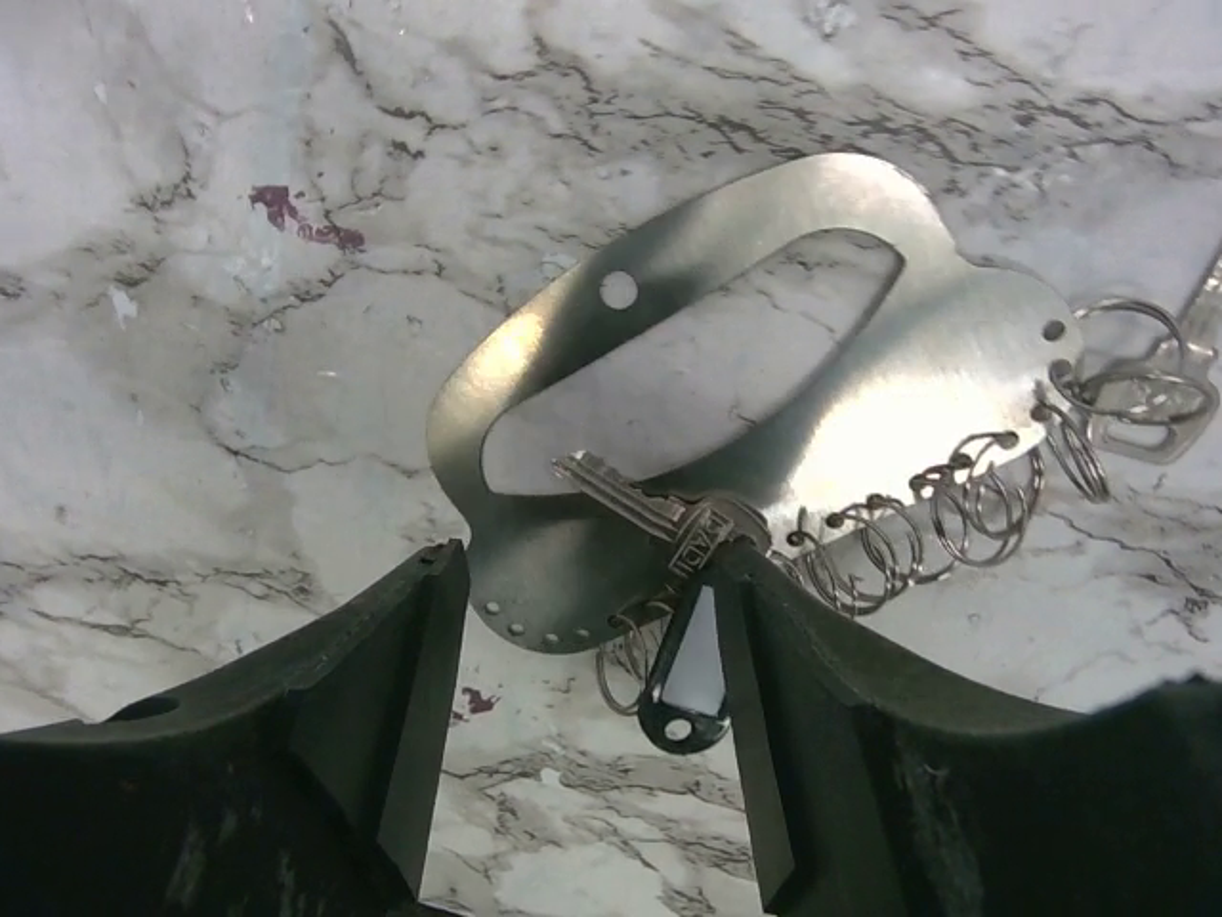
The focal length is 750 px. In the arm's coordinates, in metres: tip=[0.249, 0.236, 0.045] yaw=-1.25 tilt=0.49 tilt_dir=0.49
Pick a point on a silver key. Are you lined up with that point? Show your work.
Silver key: pixel (697, 526)
Spot straight below the gripper: (603, 498)
Error right in the image ≈ 0.022 m
Error up in the image ≈ -0.005 m
Image right, in the arm's axes = (cos(yaw), sin(yaw)) = (cos(-1.25), sin(-1.25)) = (0.315, -0.949)
Image up, in the arm's axes = (-sin(yaw), cos(yaw)) = (0.949, 0.315)
Move = error right × image right + error up × image up = 0.022 × (0.315, -0.949) + (-0.005) × (0.949, 0.315) = (0.002, -0.022) m
Target = tip + move = (0.249, 0.236) + (0.002, -0.022) = (0.251, 0.214) m
Distance to move = √(0.002² + (-0.022)²) = 0.022 m
Lined up (within 0.02 m)? 0.022 ≥ 0.02, so no
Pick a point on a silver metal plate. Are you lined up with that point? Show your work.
Silver metal plate: pixel (951, 348)
Spot straight below the gripper: (603, 498)
Error right in the image ≈ 0.075 m
Error up in the image ≈ 0.036 m
Image right, in the arm's axes = (cos(yaw), sin(yaw)) = (cos(-1.25), sin(-1.25)) = (0.315, -0.949)
Image up, in the arm's axes = (-sin(yaw), cos(yaw)) = (0.949, 0.315)
Move = error right × image right + error up × image up = 0.075 × (0.315, -0.949) + 0.036 × (0.949, 0.315) = (0.058, -0.060) m
Target = tip + move = (0.249, 0.236) + (0.058, -0.060) = (0.307, 0.176) m
Distance to move = √(0.058² + (-0.060)²) = 0.083 m
Lined up (within 0.02 m)? 0.083 ≥ 0.02, so no
